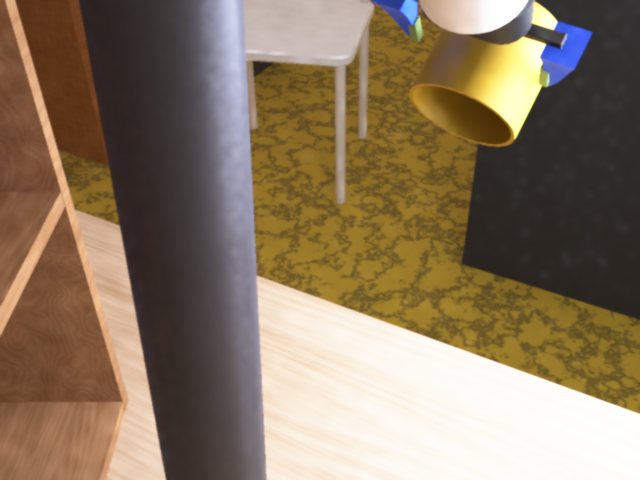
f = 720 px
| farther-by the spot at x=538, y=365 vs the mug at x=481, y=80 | 3.6 feet. |
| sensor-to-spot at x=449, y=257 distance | 6.3 feet. |
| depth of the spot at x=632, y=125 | 4.8 feet. |
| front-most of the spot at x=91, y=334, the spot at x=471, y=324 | The spot at x=91, y=334. |
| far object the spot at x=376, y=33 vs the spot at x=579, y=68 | The spot at x=376, y=33. |
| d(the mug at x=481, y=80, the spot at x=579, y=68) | 3.5 feet. |
